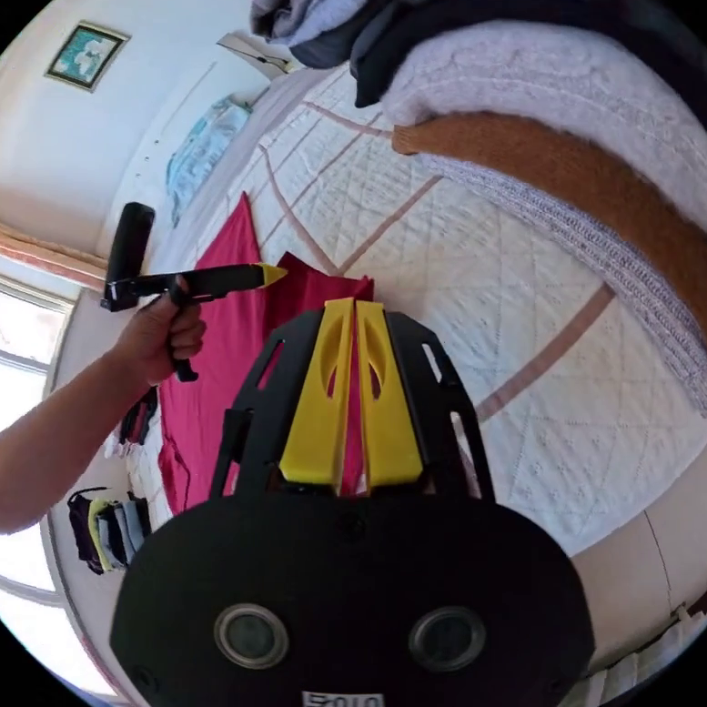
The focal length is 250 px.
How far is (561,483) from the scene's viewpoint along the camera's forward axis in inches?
4.43

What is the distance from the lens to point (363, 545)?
44mm

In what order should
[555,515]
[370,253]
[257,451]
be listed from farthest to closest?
[370,253] > [555,515] > [257,451]

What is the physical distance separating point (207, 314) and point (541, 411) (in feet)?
1.794

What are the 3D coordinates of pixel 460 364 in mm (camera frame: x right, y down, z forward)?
(75, 8, 168)

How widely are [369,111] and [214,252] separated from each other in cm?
45.8

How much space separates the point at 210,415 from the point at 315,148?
49.2 centimetres

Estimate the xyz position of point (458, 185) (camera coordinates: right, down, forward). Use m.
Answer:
(0.097, -0.155, 0.192)

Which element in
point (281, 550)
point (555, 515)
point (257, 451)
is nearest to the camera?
point (281, 550)

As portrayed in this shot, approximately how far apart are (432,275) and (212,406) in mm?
378

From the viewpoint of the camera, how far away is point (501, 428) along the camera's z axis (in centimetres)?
14.4

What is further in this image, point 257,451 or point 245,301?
point 245,301

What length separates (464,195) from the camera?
0.187 meters

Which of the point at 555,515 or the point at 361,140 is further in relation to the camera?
the point at 361,140

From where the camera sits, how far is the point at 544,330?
0.136m

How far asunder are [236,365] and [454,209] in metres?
0.336

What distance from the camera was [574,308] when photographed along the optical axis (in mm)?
125

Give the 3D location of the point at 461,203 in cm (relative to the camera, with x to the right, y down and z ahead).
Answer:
(9.5, -13.1, 18.7)

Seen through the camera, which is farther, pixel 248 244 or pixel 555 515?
pixel 248 244

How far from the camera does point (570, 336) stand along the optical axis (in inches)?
4.93

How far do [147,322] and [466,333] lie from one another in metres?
0.281

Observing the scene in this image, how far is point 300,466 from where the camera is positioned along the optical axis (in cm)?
6.3

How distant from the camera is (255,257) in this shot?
37.8 centimetres
